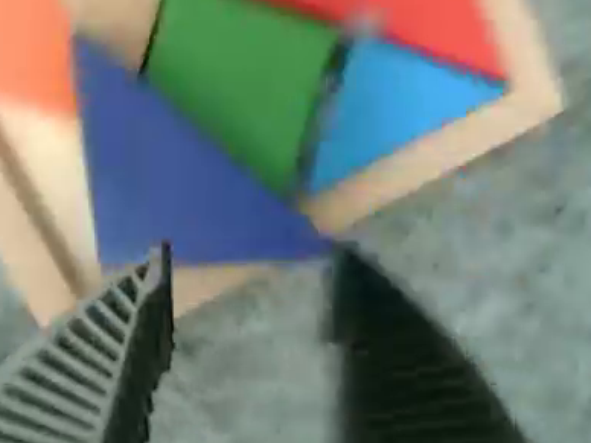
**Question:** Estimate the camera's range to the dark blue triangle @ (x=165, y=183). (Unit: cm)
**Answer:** 12.5 centimetres

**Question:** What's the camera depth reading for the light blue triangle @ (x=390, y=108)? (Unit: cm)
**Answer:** 14.3 centimetres

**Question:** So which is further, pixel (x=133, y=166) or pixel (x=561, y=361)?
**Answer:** pixel (x=561, y=361)

